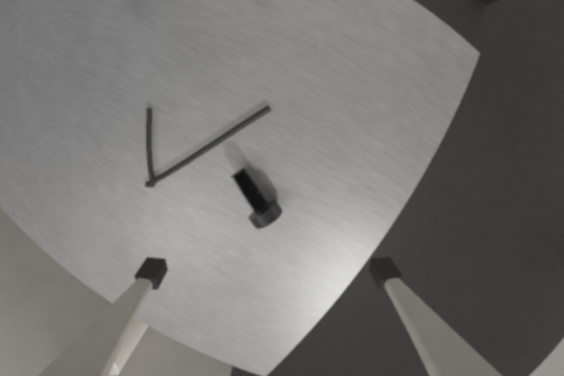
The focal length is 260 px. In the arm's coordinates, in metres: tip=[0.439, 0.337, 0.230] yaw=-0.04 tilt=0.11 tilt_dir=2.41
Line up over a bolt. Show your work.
Bolt: at (256, 201)
Where the gripper would land: (280, 185)
Offset right in the picture ≈ -0.020 m
Offset up in the picture ≈ -0.009 m
Picture right, in the arm's axes = (cos(yaw), sin(yaw)) = (cos(-0.04), sin(-0.04)) = (0.999, -0.040)
Picture up, in the arm's axes = (-sin(yaw), cos(yaw)) = (0.040, 0.999)
Move = offset right × picture right + offset up × picture up = -0.020 × (0.999, -0.040) + (-0.009) × (0.040, 0.999) = (-0.020, -0.008) m
Goal = tip + move = (0.439, 0.337) + (-0.020, -0.008) = (0.419, 0.329) m
Distance to move = √((-0.020)² + (-0.008)²) = 0.022 m
Lined up before the move (within 0.02 m)? 0.022 ≥ 0.02, so no
